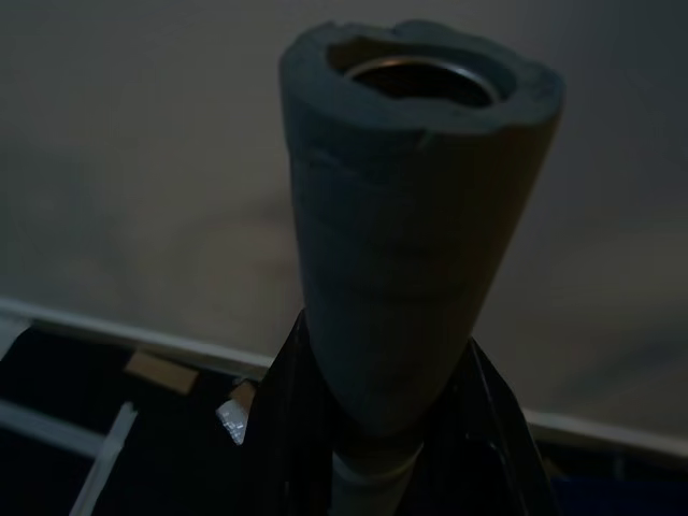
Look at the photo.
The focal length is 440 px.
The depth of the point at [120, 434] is 27.2 inches.
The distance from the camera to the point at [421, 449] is 3.1 inches.
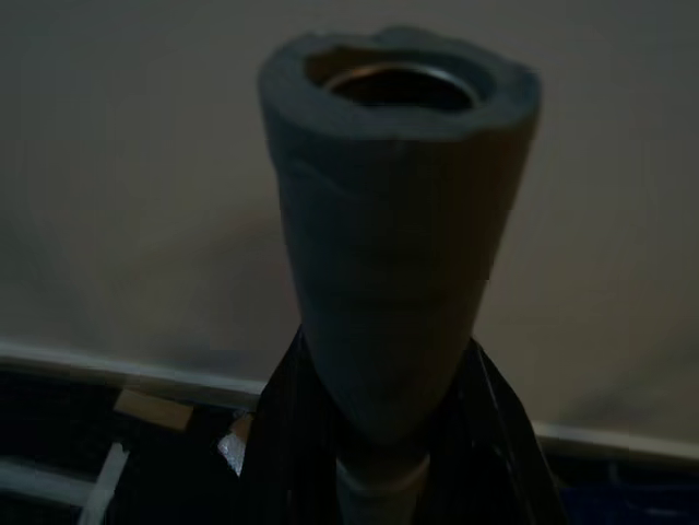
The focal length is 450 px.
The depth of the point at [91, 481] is 25.9 inches.
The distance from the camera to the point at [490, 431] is 2.5 inches.
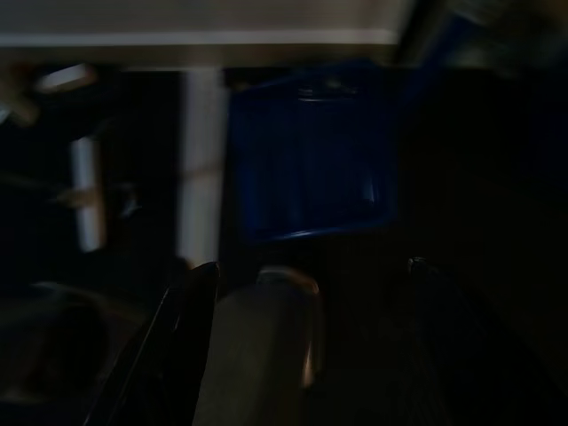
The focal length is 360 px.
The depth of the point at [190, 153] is 25.2 inches.
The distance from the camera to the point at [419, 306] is 3.9 inches.
